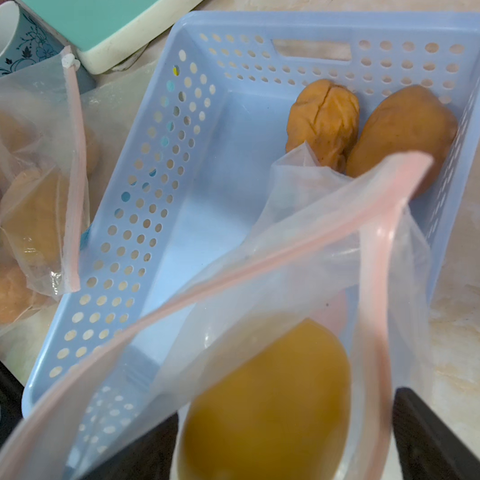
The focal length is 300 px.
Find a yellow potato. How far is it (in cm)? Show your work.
Pixel: (264, 421)
Edges: (187, 418), (349, 418)
Span in pixels = 349 - 187 = 162 px
True span ≈ 5.3 cm
Depth = focal length * true span / span in pixels = 300 * 5.3 / 162 = 9.8 cm
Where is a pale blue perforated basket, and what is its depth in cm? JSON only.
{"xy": [329, 23], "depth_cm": 21.3}
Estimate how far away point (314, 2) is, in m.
0.323
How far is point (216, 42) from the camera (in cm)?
27.2
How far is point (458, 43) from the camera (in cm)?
18.7
